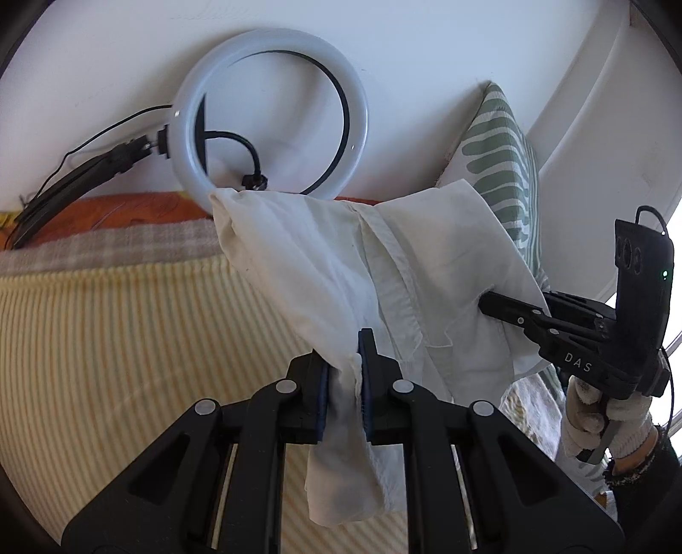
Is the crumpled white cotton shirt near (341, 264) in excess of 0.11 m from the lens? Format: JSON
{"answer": true}
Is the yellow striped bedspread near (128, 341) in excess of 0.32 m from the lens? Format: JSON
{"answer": false}
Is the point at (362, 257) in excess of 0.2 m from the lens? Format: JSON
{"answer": false}
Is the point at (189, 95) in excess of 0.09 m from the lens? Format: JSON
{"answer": true}
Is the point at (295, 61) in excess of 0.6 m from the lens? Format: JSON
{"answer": false}
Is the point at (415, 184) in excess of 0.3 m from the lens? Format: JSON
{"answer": true}
